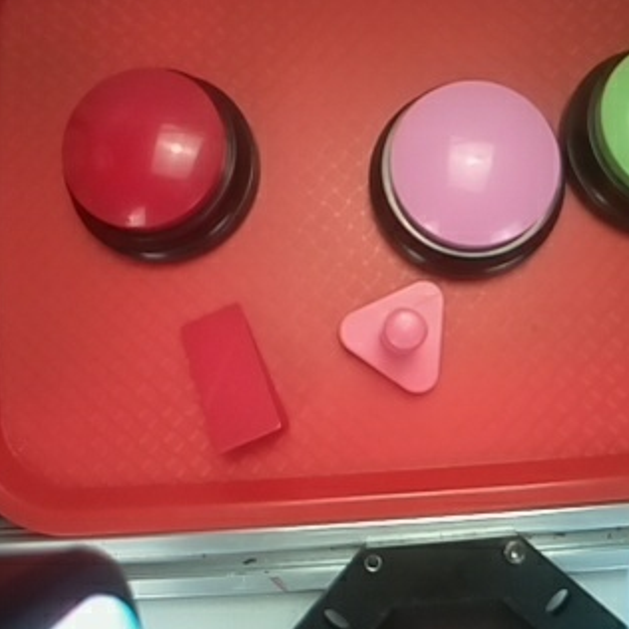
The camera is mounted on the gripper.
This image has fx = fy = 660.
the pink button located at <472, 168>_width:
8 cm
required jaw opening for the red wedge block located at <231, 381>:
3 cm
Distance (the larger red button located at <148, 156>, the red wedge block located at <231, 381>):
10 cm
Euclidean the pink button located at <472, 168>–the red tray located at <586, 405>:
12 cm
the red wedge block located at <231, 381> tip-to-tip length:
6 cm
